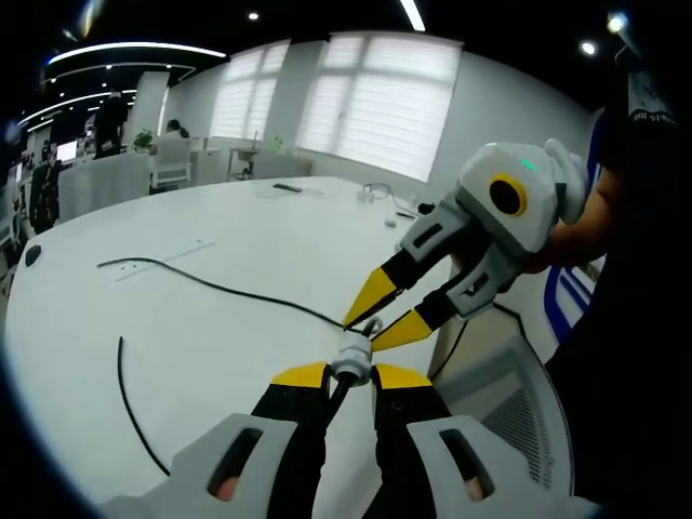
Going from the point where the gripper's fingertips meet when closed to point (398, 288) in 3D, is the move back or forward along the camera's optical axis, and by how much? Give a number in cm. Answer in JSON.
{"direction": "forward", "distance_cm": 4.4}

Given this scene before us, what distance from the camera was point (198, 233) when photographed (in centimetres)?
55.4

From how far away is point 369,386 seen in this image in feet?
0.982

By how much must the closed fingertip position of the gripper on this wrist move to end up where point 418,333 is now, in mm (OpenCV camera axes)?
(43, -11, 27)

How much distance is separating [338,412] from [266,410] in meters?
0.237

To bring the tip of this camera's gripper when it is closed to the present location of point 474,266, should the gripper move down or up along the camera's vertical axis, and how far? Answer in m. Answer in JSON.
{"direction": "up", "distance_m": 0.055}

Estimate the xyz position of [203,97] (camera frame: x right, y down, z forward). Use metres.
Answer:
(-3.248, -3.645, 3.317)

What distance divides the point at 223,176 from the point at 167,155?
1.245m

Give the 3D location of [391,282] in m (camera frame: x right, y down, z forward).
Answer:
(0.030, 0.015, 0.159)

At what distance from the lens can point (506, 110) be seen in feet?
4.728

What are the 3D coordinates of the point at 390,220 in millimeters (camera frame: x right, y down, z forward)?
(203, -204, 1102)

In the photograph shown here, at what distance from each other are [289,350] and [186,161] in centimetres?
301.0

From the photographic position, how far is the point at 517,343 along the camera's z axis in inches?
8.82

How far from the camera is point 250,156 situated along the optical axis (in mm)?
2683

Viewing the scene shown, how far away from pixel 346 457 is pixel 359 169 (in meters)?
2.572

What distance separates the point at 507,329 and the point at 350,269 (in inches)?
85.47

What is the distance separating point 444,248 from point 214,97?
5.344m

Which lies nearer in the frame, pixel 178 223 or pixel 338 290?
pixel 338 290

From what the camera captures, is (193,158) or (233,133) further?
(233,133)

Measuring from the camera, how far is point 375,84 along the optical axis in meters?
2.029

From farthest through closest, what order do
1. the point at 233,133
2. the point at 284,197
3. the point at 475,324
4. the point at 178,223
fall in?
the point at 233,133, the point at 475,324, the point at 284,197, the point at 178,223

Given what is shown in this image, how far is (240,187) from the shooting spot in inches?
42.01

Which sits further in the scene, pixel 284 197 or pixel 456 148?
pixel 456 148

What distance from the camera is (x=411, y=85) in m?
1.866

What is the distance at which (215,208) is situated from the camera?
0.745 metres

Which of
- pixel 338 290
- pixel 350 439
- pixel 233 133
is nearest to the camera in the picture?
pixel 350 439

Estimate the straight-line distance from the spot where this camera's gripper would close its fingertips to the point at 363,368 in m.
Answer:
0.006
